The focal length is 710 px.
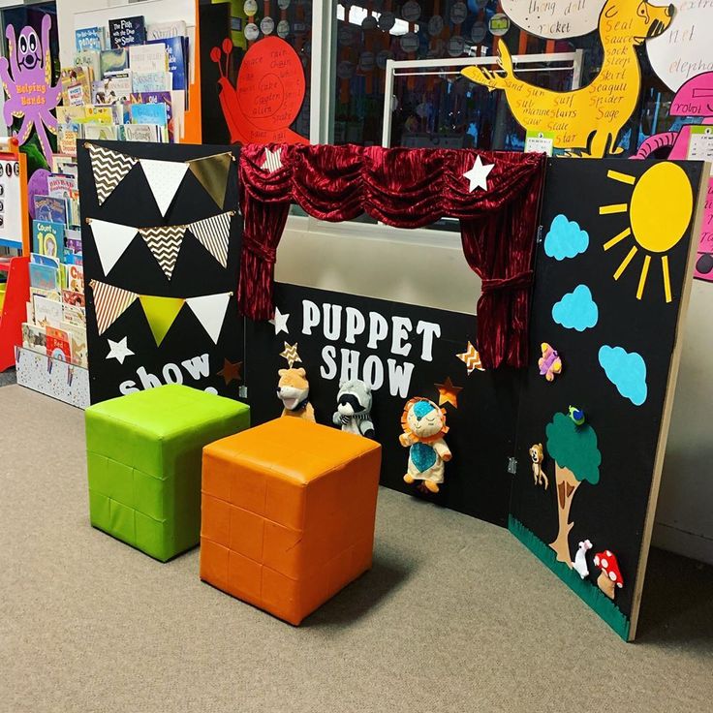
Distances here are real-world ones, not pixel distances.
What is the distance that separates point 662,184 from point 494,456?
3.97 feet

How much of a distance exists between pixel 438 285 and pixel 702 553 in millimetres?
1463

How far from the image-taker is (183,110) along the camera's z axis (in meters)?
3.64

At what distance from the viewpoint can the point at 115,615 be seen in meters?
2.19

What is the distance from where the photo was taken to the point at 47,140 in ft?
15.5

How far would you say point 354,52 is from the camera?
3301mm

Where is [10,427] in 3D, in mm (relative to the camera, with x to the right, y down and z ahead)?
(-1750, 360, 3605)

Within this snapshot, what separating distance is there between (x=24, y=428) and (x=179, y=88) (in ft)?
6.21

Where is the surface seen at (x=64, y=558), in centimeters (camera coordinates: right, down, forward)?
(-102, 70, 249)

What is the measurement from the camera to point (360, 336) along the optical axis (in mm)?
2992

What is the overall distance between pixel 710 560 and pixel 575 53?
195 centimetres

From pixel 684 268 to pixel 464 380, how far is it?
103 cm

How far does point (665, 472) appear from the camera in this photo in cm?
273

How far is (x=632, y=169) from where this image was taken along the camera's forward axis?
208 centimetres

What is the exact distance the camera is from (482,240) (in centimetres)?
258

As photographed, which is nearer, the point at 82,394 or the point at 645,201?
the point at 645,201

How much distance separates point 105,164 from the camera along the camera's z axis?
11.3ft

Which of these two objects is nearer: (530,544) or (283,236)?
(530,544)

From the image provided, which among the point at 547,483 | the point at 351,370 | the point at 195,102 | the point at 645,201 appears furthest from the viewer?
the point at 195,102

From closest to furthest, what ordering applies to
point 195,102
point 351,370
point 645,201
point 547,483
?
1. point 645,201
2. point 547,483
3. point 351,370
4. point 195,102

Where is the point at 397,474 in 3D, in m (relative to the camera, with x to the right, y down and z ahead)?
(0.18, 0.51, 3.08)

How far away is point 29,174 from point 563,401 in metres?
4.10

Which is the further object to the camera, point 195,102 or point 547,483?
point 195,102
